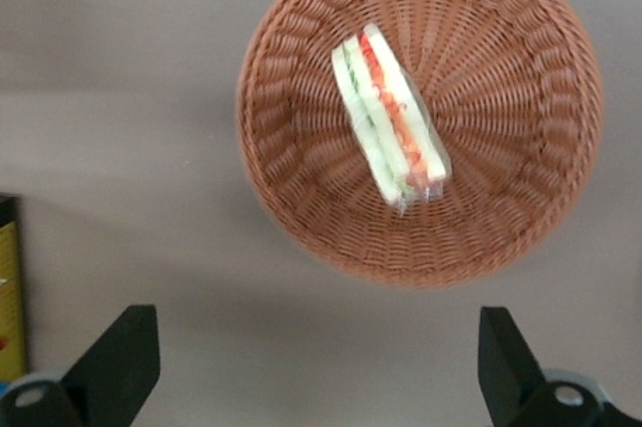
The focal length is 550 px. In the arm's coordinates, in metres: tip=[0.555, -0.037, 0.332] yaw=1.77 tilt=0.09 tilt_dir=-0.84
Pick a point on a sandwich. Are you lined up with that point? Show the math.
Sandwich: at (391, 118)
Going straight down, the gripper lands at: (368, 144)
Error right in the picture ≈ 0.016 m
Error up in the picture ≈ 0.018 m
Picture right, in the arm's axes = (cos(yaw), sin(yaw)) = (cos(1.77), sin(1.77)) = (-0.198, 0.980)
Picture up, in the arm's axes = (-sin(yaw), cos(yaw)) = (-0.980, -0.198)
Move = error right × picture right + error up × picture up = 0.016 × (-0.198, 0.980) + 0.018 × (-0.980, -0.198) = (-0.021, 0.012) m
Goal = tip + move = (0.555, -0.037) + (-0.021, 0.012) = (0.534, -0.025) m
Distance to move = √((-0.021)² + 0.012²) = 0.024 m
Lined up (within 0.02 m)? 0.024 ≥ 0.02, so no
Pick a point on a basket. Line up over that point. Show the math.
Basket: at (527, 76)
Going straight down, the gripper lands at: (368, 144)
Error right in the picture ≈ 0.130 m
Error up in the picture ≈ 0.040 m
Picture right, in the arm's axes = (cos(yaw), sin(yaw)) = (cos(1.77), sin(1.77)) = (-0.198, 0.980)
Picture up, in the arm's axes = (-sin(yaw), cos(yaw)) = (-0.980, -0.198)
Move = error right × picture right + error up × picture up = 0.130 × (-0.198, 0.980) + 0.040 × (-0.980, -0.198) = (-0.065, 0.119) m
Goal = tip + move = (0.555, -0.037) + (-0.065, 0.119) = (0.490, 0.082) m
Distance to move = √((-0.065)² + 0.119²) = 0.136 m
Lined up to begin with (within 0.02 m)? 0.136 ≥ 0.02, so no
